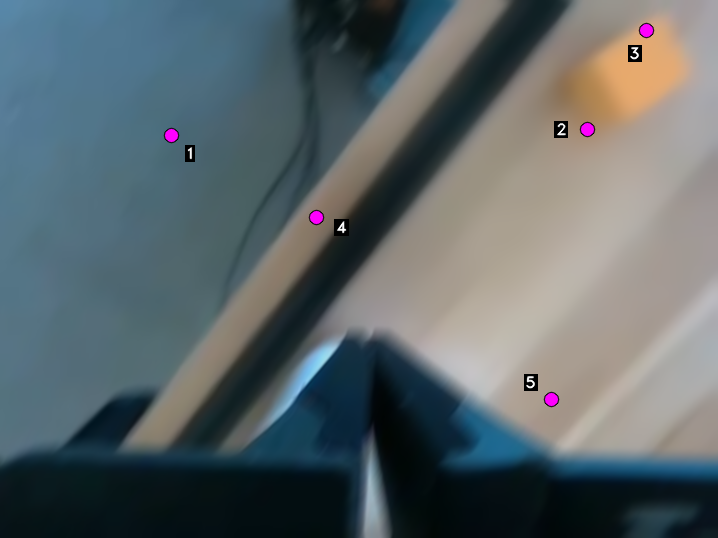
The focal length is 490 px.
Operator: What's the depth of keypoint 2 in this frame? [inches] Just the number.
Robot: 9.4
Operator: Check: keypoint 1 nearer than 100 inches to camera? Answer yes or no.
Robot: Yes.
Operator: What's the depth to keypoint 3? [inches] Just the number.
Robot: 8.1
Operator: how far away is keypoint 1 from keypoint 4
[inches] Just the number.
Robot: 36.5
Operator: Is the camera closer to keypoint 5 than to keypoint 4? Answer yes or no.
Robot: No.
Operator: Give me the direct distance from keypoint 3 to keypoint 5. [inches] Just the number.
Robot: 7.0
